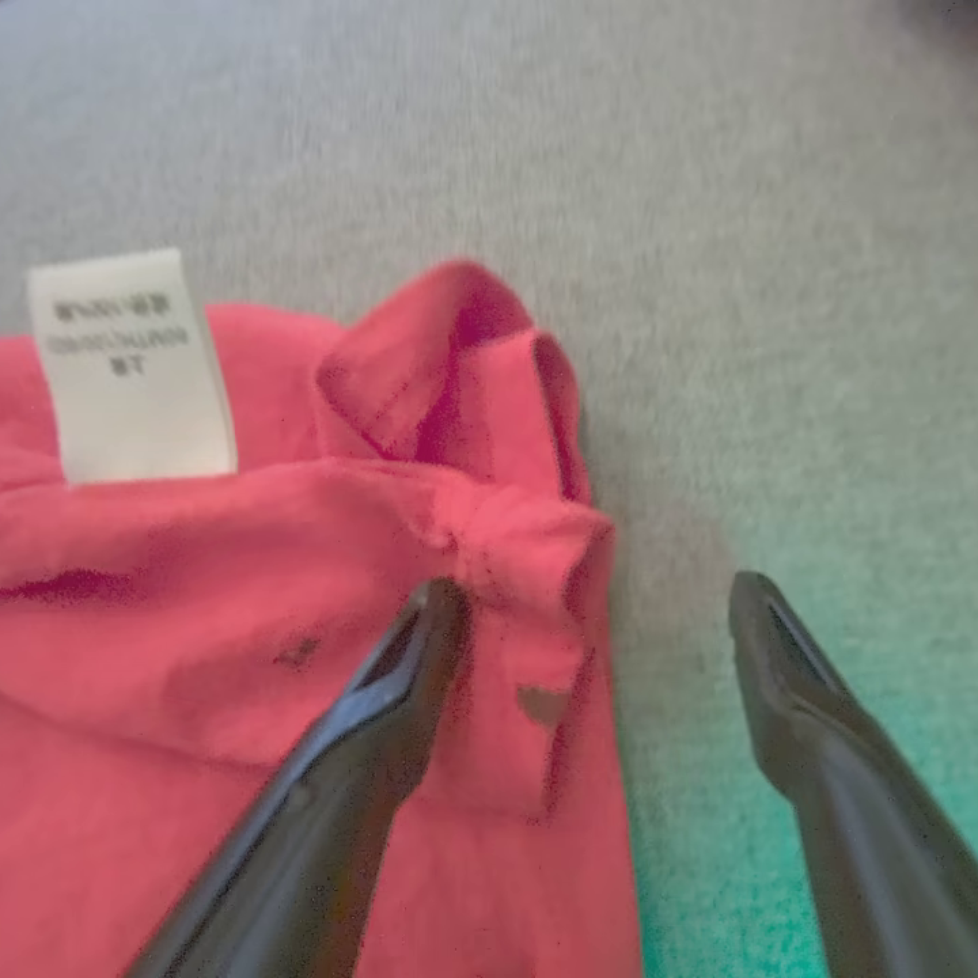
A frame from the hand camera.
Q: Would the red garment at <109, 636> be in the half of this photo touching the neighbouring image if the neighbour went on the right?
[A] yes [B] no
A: [B]
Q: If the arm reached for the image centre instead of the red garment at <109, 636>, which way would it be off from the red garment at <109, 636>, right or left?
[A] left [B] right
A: [B]
